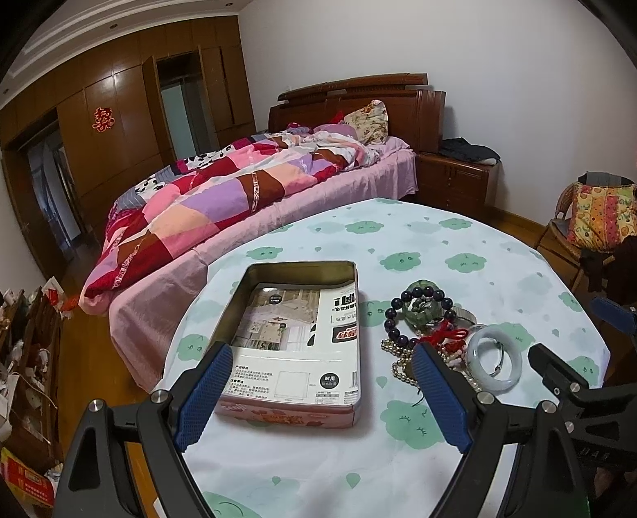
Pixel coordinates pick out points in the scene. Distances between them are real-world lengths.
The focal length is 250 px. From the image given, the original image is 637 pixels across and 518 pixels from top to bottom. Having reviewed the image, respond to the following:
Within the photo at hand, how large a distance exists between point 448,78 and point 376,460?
6.916ft

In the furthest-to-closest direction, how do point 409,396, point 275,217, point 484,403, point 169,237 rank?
1. point 275,217
2. point 169,237
3. point 409,396
4. point 484,403

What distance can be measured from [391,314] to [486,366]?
0.422 ft

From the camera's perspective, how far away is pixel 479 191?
1291 millimetres

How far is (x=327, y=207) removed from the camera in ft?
3.75

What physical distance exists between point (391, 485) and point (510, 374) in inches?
6.59

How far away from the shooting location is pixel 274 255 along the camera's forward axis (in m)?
0.43

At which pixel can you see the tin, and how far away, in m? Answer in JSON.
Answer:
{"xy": [294, 321], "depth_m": 0.304}

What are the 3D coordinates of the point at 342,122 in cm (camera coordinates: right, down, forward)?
(18.3, -109.2, 179.7)

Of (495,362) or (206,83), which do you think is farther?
(206,83)

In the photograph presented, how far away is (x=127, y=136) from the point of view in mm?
2089

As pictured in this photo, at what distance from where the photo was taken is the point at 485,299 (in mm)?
282

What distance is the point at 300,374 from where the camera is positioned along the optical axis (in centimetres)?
23.8

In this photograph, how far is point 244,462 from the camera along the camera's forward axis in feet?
0.52

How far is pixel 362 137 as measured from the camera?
63.60 inches

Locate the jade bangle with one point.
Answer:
(478, 364)

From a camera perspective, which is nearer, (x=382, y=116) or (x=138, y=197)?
(x=138, y=197)

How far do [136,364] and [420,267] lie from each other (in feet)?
3.04

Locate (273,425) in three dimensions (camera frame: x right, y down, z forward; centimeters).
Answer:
(-4.2, 15.0, 18.9)
